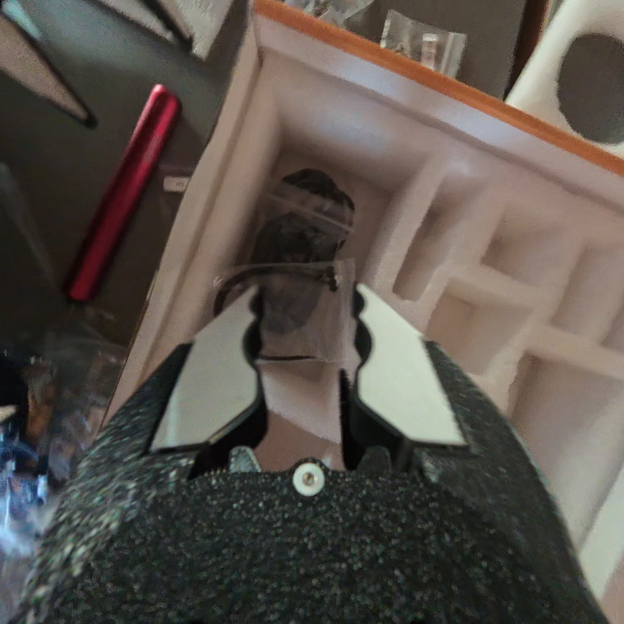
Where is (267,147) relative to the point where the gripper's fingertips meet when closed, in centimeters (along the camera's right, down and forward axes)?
(-2.6, -8.6, 0.8)

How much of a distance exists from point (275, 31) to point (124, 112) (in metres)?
0.146

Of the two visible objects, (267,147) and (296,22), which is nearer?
(296,22)

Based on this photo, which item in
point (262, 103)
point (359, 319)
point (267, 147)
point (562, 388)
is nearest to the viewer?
point (359, 319)

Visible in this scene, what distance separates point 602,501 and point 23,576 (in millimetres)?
424

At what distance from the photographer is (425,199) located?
0.145 meters

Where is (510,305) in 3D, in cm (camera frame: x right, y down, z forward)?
(11.7, -0.4, 15.4)

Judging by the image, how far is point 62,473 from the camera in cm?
19.1

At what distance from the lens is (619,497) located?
0.501 feet

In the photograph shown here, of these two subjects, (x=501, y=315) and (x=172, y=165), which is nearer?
(x=501, y=315)

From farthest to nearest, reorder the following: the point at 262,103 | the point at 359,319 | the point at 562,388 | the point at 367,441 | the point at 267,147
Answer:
the point at 562,388
the point at 267,147
the point at 262,103
the point at 359,319
the point at 367,441

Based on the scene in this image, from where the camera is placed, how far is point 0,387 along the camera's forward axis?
0.596ft

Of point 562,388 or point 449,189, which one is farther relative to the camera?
point 562,388

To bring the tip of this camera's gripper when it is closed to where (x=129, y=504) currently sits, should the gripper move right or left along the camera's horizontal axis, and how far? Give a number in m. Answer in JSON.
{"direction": "left", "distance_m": 0.035}

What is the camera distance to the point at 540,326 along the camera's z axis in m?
0.153

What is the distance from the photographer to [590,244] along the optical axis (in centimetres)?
15.3

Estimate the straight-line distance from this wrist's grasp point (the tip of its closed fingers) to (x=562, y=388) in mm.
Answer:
188

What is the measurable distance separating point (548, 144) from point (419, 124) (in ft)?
0.213

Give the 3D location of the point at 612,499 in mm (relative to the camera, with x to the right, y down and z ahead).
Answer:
(178, 111, 155)

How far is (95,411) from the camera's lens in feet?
0.646

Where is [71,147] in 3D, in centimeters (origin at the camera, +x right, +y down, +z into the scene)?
(-18.1, -12.4, 19.7)

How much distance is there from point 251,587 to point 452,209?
0.186 metres

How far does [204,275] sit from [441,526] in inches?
5.56

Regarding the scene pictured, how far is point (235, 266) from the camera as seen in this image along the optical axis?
173 mm

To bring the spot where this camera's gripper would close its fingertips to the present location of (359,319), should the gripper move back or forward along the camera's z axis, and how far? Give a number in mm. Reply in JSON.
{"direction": "back", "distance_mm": 48}

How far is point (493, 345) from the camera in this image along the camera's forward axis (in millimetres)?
156

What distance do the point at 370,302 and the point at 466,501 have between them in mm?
75
